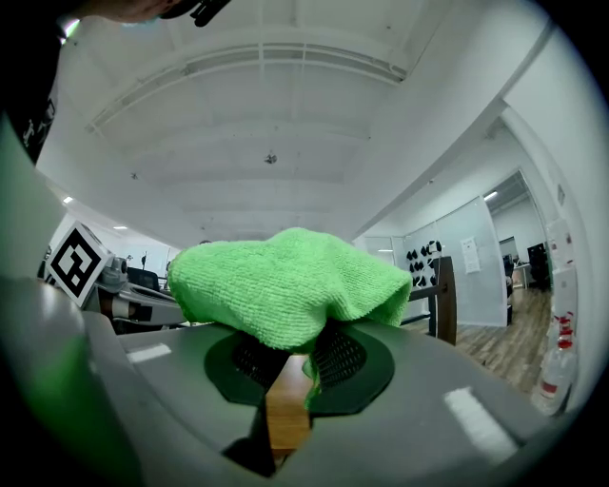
Q: Depth to the cloth at column 284, row 281, please. Answer in a sentence.
A: Along the camera's viewing axis, the cloth at column 284, row 281 is 0.07 metres out.
Q: From the camera, how far is the spot at column 321, row 228? Answer in a sentence.
A: The spot at column 321, row 228 appears at a camera distance of 5.54 metres.
Q: The spot at column 375, row 218: more than 1.3 metres from the lens or not?
A: yes
Q: What is the depth value of the spot at column 221, row 123? Answer in a sentence.
A: Along the camera's viewing axis, the spot at column 221, row 123 is 1.86 metres out.
Q: For this image, determine the depth of the spot at column 309, row 136. Answer in a sentence.
A: The camera is separated from the spot at column 309, row 136 by 2.31 metres.
